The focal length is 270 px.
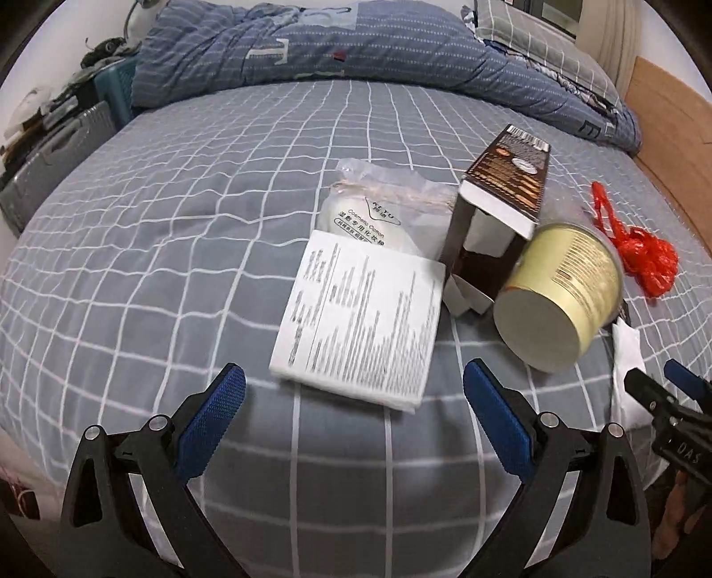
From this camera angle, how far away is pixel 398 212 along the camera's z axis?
0.614ft

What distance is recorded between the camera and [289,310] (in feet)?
0.39

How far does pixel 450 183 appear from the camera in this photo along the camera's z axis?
270 millimetres

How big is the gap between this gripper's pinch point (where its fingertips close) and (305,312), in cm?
3.5

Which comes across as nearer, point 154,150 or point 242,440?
point 242,440

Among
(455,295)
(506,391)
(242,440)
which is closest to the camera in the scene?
(506,391)

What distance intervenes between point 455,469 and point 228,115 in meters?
0.64

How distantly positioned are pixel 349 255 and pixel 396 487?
0.12 meters

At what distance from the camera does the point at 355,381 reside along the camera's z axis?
0.11 metres

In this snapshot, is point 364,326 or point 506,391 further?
point 364,326

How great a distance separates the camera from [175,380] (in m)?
0.14

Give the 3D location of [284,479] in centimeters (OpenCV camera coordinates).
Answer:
(-3.3, 9.1, 10.7)

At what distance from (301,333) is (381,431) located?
0.07 m

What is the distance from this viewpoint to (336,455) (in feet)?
0.39

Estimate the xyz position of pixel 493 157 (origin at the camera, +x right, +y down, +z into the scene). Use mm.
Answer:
(83, -79, 132)

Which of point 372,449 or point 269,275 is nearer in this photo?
point 372,449

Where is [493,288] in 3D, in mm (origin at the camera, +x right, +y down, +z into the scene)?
(81, -2, 144)

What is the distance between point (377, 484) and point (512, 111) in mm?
934

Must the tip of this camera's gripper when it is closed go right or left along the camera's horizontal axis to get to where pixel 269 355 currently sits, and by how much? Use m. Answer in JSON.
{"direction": "left", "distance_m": 0.047}

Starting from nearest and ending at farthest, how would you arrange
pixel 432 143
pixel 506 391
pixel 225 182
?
pixel 506 391 → pixel 225 182 → pixel 432 143

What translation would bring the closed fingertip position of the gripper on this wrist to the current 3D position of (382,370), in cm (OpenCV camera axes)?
(1.3, -0.1, -1.7)

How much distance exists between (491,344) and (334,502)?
0.13 m

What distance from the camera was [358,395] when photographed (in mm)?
112

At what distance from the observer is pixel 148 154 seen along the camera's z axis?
0.34 m

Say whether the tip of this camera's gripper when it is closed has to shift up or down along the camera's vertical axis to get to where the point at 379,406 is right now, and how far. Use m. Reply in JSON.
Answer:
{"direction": "down", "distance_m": 0.026}

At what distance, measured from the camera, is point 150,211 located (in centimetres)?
22.9

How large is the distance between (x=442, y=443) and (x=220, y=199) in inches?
10.64
